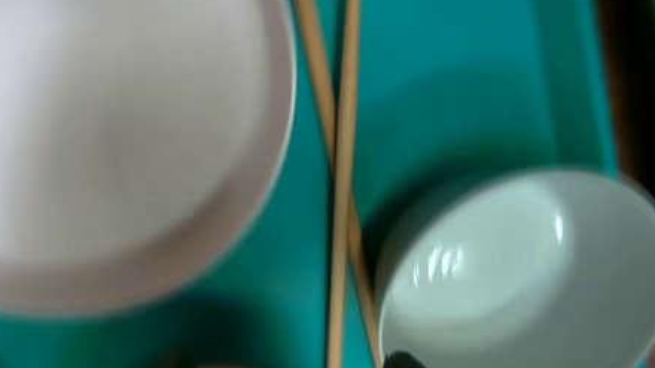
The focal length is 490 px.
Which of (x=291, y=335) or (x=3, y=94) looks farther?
(x=291, y=335)

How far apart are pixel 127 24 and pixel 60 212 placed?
0.268 ft

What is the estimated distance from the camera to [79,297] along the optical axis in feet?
0.64

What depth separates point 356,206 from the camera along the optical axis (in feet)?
0.70

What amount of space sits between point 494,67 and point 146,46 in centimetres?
13.8

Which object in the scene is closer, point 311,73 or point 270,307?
point 311,73

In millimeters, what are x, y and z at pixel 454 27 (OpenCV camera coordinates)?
(49, -61, 196)

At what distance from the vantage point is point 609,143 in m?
0.21

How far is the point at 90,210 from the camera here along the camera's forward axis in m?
0.19

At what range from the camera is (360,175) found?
0.689 feet

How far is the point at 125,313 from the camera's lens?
0.704ft

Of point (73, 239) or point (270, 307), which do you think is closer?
point (73, 239)

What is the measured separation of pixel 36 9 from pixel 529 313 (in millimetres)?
253

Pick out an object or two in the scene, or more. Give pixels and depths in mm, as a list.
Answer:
- teal tray [469,64]: 202 mm

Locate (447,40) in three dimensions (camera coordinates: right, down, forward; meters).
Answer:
(0.047, -0.056, 0.197)

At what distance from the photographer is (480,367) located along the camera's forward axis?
0.24 meters

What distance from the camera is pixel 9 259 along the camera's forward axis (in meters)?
0.19

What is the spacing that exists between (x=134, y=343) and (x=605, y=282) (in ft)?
0.70
